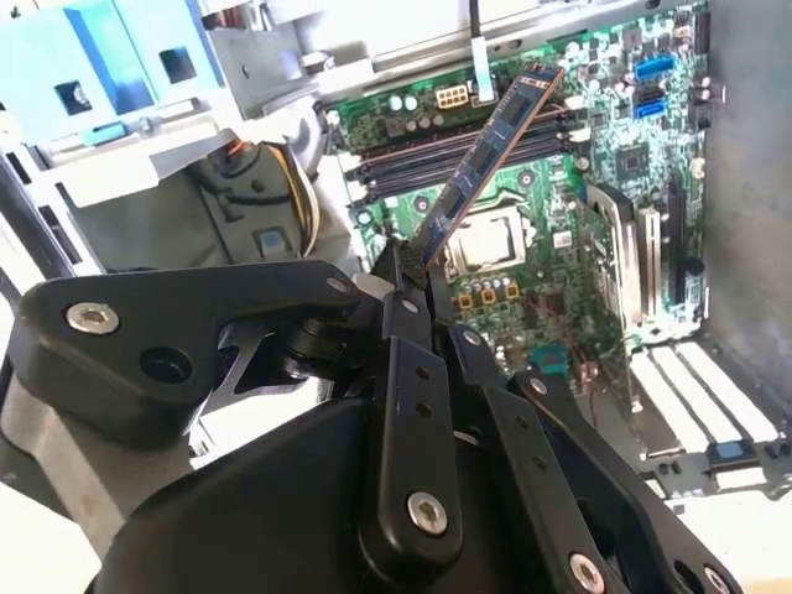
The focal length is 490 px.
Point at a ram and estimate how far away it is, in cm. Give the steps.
Pixel: (488, 155)
Edges: (418, 251), (546, 67)
Size in pixels = sqrt((546 - 418)^2 + (251 - 67)^2) = 224 px
True size ≈ 6.7 cm
Depth = focal length * true size / size in pixels = 490 * 6.7 / 224 = 14.7 cm
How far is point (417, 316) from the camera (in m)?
0.126
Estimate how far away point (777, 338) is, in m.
0.304
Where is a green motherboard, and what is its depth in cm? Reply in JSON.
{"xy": [582, 235], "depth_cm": 34.4}
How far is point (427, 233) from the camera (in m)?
0.163
